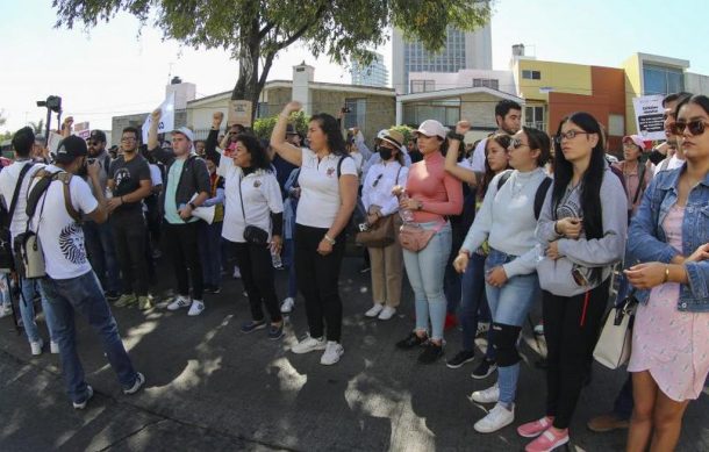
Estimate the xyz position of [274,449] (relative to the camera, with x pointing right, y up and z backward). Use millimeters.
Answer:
(-482, -1352, -3064)

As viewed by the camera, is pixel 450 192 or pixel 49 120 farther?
pixel 49 120

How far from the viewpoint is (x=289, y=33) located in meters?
10.8

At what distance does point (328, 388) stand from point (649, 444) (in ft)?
6.86

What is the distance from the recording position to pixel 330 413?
3.45 metres

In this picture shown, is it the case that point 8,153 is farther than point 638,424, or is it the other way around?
point 8,153

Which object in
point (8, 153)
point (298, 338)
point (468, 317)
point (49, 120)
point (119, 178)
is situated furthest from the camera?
point (8, 153)

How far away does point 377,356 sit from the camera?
4.39 meters

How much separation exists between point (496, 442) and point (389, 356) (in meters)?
1.44

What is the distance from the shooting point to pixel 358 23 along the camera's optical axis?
10.7 m

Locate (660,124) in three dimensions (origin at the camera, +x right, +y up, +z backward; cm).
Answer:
(411, 136, -679)

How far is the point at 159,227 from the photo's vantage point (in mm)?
7449

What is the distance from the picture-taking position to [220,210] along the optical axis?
592cm

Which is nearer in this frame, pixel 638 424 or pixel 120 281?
pixel 638 424

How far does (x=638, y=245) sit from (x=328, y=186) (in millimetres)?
2372

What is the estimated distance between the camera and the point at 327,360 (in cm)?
421

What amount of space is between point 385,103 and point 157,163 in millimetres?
26669

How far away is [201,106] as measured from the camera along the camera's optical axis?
34.4 m

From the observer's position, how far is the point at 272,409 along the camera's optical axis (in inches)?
138

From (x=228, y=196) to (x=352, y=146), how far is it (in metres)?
3.35

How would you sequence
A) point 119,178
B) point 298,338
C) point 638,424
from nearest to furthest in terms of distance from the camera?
point 638,424 < point 298,338 < point 119,178

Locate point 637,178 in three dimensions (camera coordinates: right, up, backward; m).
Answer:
(3.38, 0.57, -6.03)

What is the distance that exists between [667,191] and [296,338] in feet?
11.1
